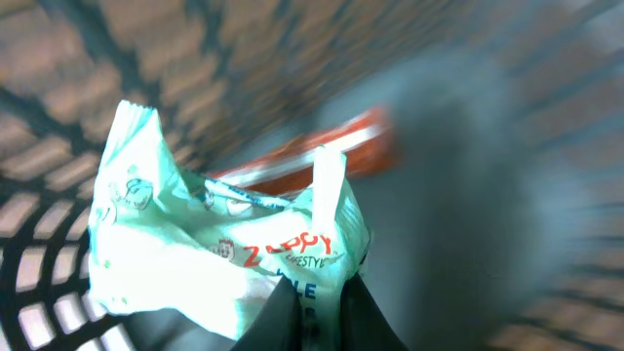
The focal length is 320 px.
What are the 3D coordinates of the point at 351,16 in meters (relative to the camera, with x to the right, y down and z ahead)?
(0.019, -0.084, 0.166)

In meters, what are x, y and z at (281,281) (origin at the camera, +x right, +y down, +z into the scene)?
(-0.009, 0.028, 0.084)

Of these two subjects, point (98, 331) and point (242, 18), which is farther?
point (98, 331)

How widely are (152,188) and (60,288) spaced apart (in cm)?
12.1

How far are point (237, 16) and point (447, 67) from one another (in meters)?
0.20

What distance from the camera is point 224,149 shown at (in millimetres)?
222

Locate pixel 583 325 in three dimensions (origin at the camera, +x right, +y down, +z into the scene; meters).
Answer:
(0.180, 0.100, 0.209)

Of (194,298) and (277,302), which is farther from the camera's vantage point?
(194,298)

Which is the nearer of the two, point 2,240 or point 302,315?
point 302,315

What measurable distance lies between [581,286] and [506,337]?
68 mm

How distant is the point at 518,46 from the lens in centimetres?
24.9

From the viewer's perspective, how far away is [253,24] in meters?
0.14

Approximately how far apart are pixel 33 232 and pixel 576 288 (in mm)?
347

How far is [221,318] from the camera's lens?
3.62 inches

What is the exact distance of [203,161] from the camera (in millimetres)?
219

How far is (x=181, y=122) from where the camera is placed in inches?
6.66

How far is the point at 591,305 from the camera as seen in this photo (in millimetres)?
217

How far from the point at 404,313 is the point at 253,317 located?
0.18 meters

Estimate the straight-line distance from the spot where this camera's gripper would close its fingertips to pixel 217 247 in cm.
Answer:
3.1

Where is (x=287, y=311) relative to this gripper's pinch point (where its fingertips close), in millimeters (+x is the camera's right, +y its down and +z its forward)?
(-5, -4, -27)

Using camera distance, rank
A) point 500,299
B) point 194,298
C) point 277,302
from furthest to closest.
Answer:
point 500,299 > point 194,298 > point 277,302

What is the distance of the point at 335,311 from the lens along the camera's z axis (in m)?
0.08

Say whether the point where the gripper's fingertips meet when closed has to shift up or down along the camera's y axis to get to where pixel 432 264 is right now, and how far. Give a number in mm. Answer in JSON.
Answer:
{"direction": "down", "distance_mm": 33}

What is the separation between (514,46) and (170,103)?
259 mm

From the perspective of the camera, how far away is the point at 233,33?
134 millimetres

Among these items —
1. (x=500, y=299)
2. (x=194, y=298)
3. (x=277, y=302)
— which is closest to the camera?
(x=277, y=302)

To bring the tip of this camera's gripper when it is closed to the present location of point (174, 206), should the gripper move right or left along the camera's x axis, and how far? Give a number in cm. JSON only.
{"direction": "left", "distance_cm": 4.7}
